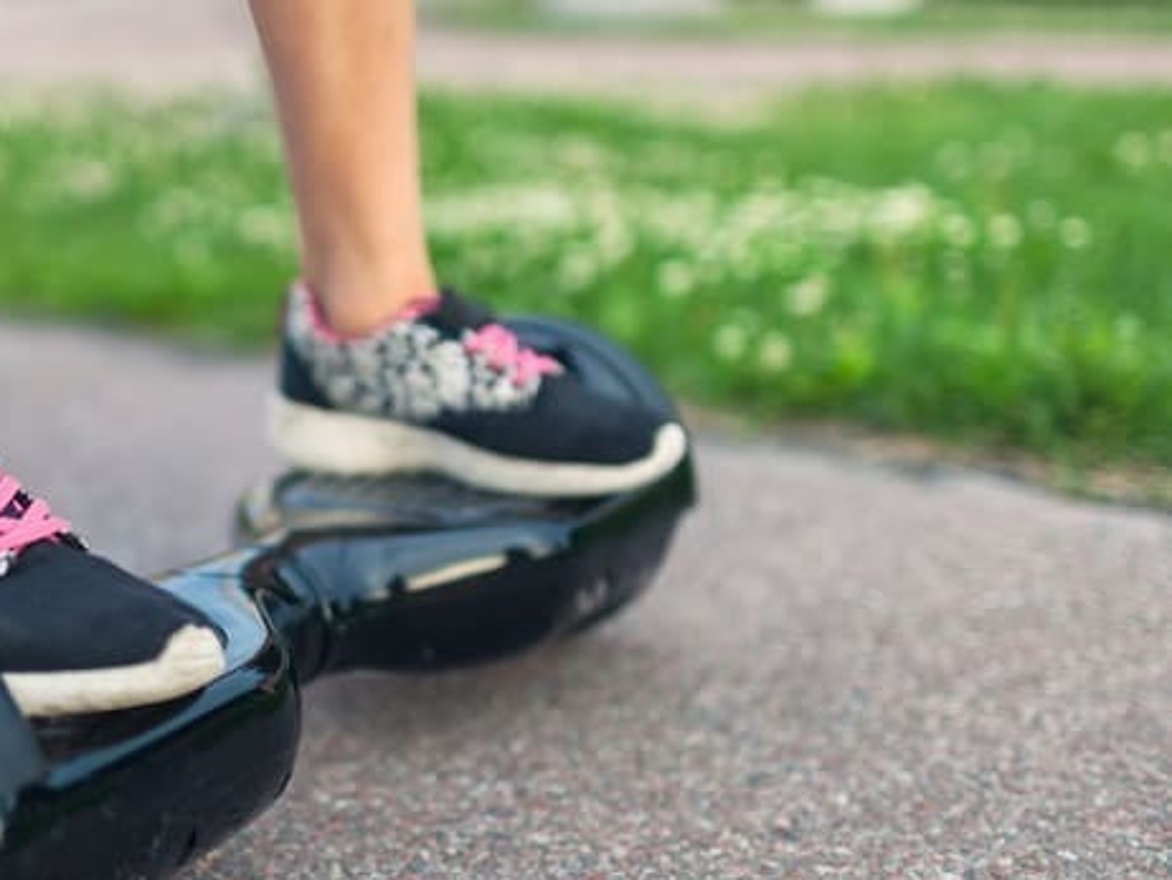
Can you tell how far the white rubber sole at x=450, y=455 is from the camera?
Around 1.57 m.
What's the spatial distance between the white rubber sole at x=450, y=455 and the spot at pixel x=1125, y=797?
Around 0.40 m.
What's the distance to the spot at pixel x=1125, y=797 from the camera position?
Around 1.41 m.
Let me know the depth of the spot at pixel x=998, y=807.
Around 1.41 m.
